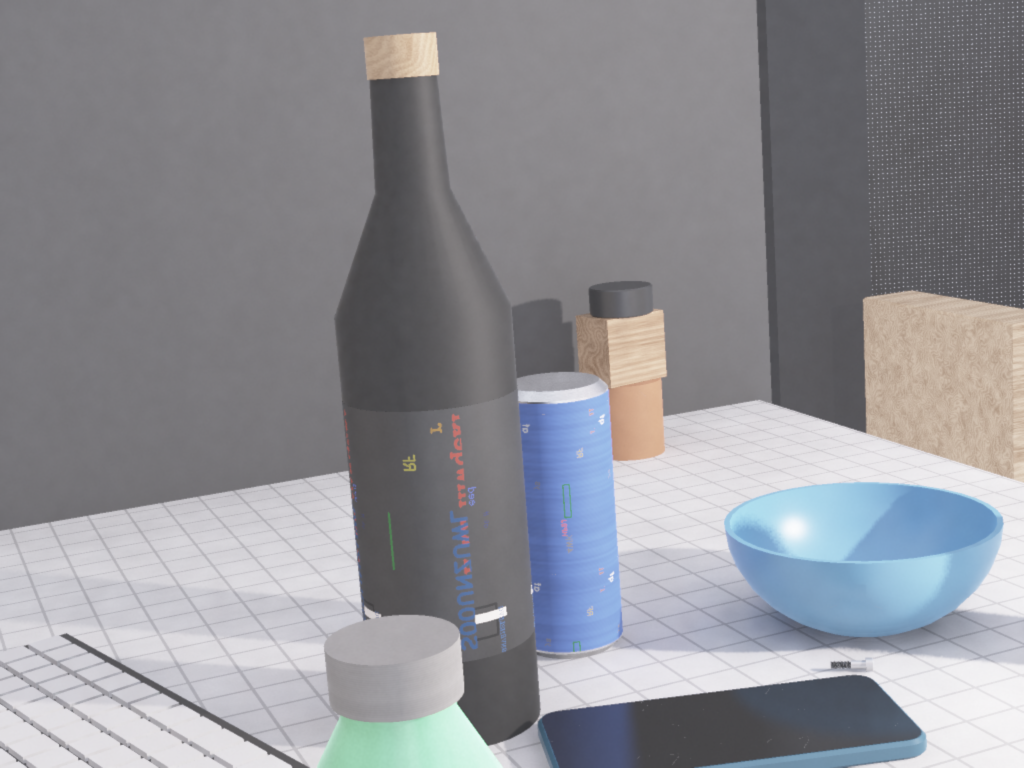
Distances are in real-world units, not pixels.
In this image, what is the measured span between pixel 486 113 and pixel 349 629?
0.84 metres

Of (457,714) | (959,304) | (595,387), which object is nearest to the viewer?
(457,714)

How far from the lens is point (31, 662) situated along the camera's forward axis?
75.7cm

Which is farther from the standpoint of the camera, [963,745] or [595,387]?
[595,387]

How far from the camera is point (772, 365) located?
3403 millimetres

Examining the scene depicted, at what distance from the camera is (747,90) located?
1228mm

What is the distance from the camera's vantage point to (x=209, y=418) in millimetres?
1100

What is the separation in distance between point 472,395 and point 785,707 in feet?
0.63

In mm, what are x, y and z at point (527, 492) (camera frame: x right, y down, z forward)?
(7, 52, 741)

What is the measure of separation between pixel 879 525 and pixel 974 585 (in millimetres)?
101

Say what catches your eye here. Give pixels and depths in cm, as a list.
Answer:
- can (570,513): 73.7 cm
- bottle (435,405): 63.3 cm

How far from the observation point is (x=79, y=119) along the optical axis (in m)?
1.03

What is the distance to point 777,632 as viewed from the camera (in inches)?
30.35

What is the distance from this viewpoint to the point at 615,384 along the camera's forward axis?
3.626 feet

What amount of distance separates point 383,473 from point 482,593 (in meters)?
0.07

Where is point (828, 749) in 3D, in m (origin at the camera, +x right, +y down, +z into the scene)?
(0.127, 0.147, 0.621)

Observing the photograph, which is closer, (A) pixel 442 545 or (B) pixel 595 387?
(A) pixel 442 545

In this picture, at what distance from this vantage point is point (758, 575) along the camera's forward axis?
74.7cm
